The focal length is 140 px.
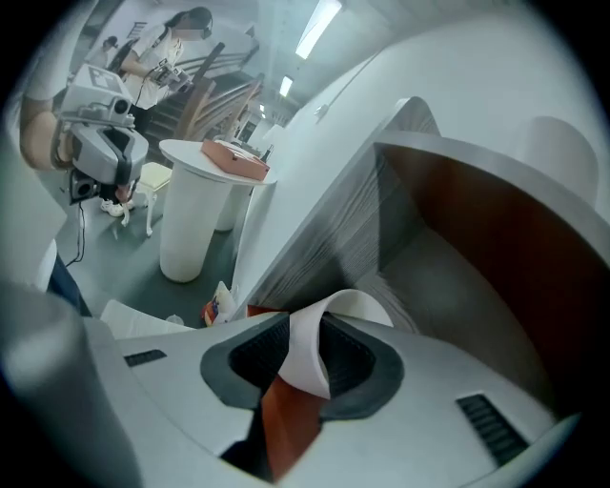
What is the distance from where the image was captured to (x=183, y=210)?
0.501 meters

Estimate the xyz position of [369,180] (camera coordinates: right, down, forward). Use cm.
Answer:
(5.0, -4.9, 10.3)

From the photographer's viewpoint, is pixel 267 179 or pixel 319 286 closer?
pixel 319 286

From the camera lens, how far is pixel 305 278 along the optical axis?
15.6cm

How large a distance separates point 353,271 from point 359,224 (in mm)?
68

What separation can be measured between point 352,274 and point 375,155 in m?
0.135

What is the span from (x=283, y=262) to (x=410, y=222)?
5.70 inches

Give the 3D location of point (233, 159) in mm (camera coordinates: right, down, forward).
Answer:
(-271, -312, 464)

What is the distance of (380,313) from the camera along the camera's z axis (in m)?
0.124

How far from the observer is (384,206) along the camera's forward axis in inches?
4.78

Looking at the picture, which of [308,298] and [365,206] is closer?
[365,206]

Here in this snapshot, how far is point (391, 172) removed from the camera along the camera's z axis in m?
0.101

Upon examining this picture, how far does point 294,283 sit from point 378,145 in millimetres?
149

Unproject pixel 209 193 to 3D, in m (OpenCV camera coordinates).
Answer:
(-0.419, -0.217, 0.542)

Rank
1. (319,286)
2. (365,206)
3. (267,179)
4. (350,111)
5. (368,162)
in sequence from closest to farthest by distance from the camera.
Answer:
(368,162)
(365,206)
(319,286)
(350,111)
(267,179)

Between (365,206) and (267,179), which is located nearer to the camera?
(365,206)

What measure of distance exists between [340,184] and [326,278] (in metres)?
0.107

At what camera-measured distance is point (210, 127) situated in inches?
77.53

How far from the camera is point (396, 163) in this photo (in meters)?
0.088

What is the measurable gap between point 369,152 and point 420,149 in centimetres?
3.9

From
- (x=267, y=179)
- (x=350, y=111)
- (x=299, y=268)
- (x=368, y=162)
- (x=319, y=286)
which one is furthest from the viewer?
(x=267, y=179)

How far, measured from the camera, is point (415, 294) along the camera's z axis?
13.4 cm

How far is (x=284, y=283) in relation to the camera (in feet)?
0.498
